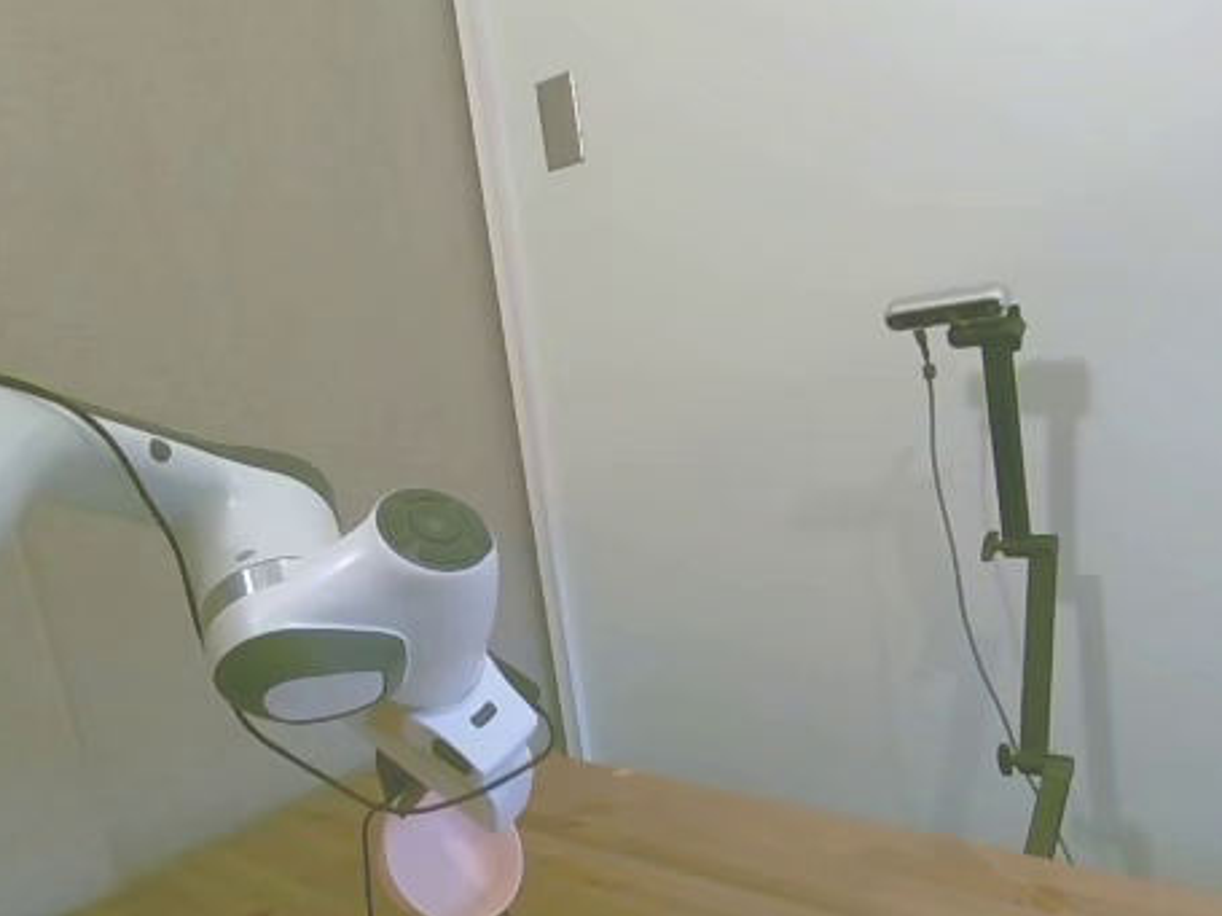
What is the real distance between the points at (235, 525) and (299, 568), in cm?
5.9
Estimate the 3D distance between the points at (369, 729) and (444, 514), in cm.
23.6
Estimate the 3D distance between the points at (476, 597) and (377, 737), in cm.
21.2
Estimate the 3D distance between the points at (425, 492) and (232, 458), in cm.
12.8
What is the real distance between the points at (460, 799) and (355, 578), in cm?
23.1
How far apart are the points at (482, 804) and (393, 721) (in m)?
0.096
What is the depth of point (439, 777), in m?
0.770
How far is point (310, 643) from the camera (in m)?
0.595
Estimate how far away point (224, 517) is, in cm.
63.8
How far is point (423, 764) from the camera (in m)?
0.773
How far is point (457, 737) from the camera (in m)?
0.700
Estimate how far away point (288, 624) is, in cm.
59.3
